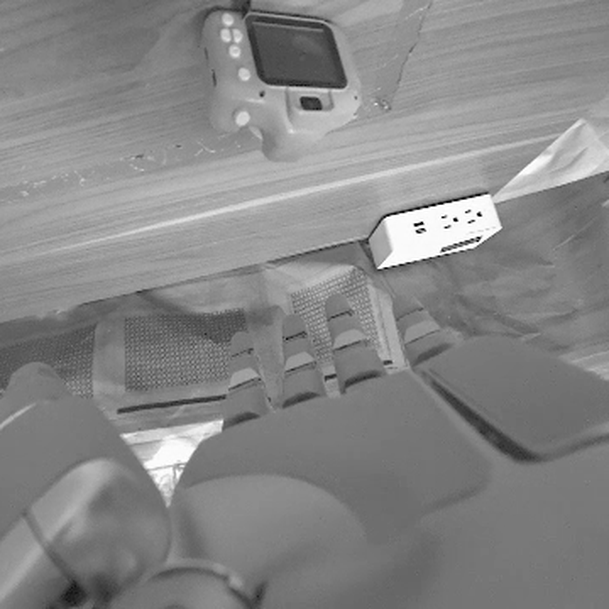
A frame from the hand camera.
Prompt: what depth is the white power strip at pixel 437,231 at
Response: I'd say 46.9 centimetres.

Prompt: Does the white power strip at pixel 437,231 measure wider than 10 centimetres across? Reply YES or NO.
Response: NO.

